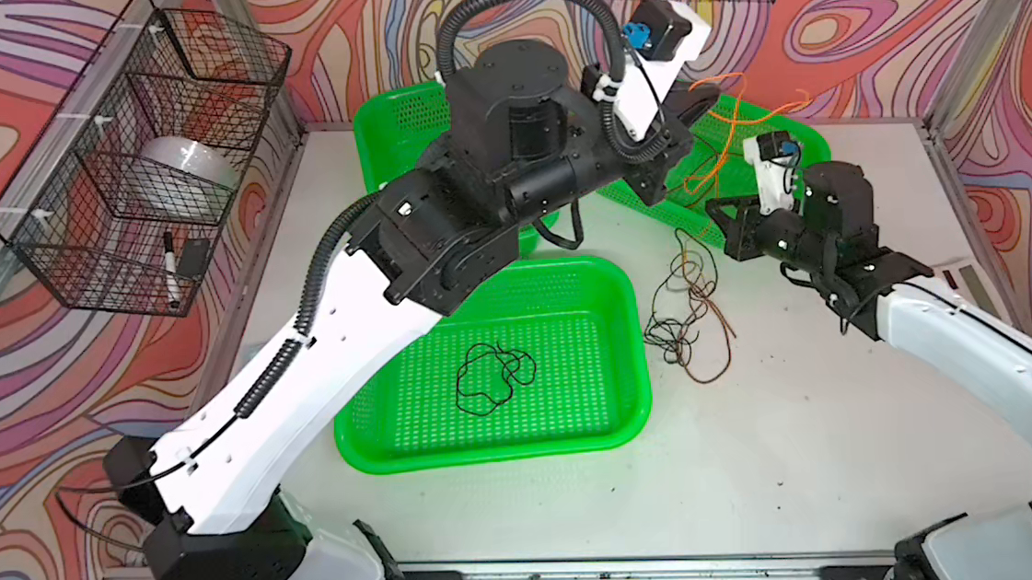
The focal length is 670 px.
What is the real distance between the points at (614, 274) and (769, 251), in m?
0.24
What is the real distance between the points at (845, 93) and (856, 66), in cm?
6.6
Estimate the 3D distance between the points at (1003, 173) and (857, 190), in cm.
61.4
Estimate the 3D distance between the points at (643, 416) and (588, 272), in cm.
21.6
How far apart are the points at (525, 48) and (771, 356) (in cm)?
68.9
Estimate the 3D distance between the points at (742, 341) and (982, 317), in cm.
43.2
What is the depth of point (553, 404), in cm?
89.7
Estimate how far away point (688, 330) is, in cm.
95.4
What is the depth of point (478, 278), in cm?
42.7
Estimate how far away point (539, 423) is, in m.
0.88
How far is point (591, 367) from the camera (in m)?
0.93
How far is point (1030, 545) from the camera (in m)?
0.52
